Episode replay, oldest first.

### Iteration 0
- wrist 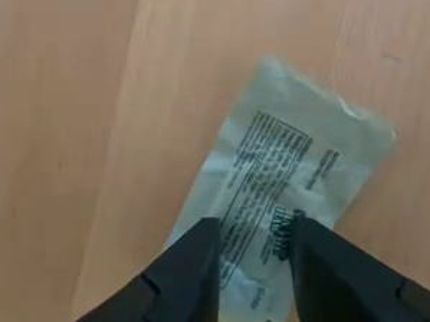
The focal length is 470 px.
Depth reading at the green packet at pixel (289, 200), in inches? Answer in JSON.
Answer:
{"estimate_in": 4.1}
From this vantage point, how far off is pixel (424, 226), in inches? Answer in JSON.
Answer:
{"estimate_in": 4.2}

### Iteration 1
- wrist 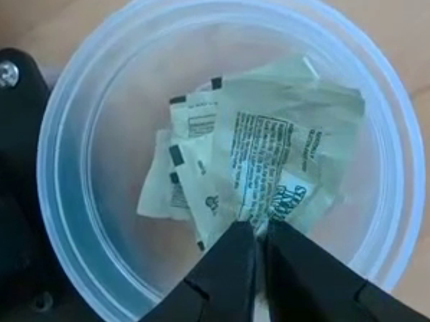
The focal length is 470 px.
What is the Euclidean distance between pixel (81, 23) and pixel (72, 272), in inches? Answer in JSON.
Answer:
{"estimate_in": 3.9}
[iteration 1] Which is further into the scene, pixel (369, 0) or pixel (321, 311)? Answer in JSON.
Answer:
{"estimate": "pixel (369, 0)"}
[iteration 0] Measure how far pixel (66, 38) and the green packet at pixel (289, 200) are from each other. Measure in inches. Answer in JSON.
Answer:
{"estimate_in": 2.6}

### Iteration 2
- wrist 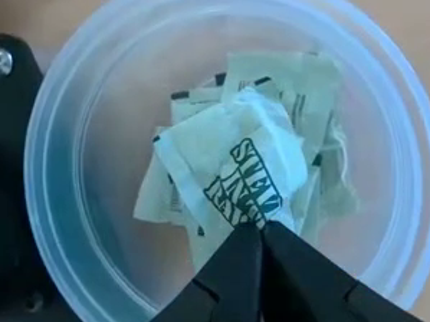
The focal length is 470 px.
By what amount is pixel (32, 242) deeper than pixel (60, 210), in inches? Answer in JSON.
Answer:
{"estimate_in": 0.9}
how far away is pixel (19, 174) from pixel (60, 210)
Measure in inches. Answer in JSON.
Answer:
{"estimate_in": 1.3}
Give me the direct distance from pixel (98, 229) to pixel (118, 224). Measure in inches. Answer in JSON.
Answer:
{"estimate_in": 0.6}
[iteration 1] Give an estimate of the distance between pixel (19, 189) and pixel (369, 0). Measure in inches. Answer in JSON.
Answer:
{"estimate_in": 5.5}
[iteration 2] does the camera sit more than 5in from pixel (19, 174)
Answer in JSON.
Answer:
{"estimate": true}
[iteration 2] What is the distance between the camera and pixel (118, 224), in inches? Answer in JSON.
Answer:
{"estimate_in": 6.3}
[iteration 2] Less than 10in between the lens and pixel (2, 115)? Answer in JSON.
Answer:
{"estimate": true}
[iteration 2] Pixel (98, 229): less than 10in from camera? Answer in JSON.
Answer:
{"estimate": true}
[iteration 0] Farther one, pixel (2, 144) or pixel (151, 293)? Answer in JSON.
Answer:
{"estimate": "pixel (2, 144)"}
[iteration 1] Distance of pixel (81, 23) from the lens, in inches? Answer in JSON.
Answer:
{"estimate_in": 7.1}
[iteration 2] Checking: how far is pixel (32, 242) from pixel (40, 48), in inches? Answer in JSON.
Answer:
{"estimate_in": 2.9}
